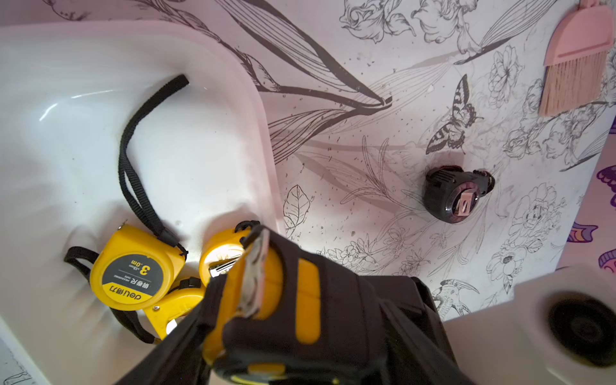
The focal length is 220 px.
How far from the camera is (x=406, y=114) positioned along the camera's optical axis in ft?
0.763

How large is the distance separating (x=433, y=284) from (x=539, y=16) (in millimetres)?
342

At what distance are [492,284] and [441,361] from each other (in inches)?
17.56

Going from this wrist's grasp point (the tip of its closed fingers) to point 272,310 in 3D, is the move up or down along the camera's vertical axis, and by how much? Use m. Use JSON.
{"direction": "up", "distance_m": 0.019}

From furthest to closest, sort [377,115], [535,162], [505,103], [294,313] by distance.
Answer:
[535,162] → [505,103] → [377,115] → [294,313]

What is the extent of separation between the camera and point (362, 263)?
0.272m

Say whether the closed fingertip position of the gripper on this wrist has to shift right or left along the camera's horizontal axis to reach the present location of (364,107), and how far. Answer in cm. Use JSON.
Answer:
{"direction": "right", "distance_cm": 6.4}

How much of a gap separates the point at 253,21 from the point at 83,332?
0.263 meters

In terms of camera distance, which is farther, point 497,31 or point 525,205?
point 525,205

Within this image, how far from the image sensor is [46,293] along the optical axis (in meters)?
0.153

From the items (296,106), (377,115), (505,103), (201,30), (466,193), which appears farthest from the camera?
(505,103)

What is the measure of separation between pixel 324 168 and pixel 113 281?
19.6 cm

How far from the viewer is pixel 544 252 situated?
0.407 metres

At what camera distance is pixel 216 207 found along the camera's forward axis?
0.196m

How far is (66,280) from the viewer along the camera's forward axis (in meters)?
0.168

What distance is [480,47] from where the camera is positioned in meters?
0.238

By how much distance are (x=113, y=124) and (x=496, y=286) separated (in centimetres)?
58.1

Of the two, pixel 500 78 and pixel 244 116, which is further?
pixel 500 78

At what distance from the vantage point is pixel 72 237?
17.0 centimetres

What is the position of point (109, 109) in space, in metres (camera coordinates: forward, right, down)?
(0.155, -0.137, -0.054)

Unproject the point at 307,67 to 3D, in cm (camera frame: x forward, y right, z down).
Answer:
(18.9, 0.6, -10.0)

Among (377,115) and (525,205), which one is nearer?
(377,115)

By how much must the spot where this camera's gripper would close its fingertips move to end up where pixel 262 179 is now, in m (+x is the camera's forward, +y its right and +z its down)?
(0.108, -0.036, -0.059)

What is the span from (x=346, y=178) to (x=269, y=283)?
0.596 feet

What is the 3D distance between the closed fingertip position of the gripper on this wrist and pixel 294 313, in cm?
3.8

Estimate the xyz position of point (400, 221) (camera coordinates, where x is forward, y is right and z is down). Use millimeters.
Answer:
(272, 126, 38)

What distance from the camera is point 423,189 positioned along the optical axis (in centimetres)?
27.0
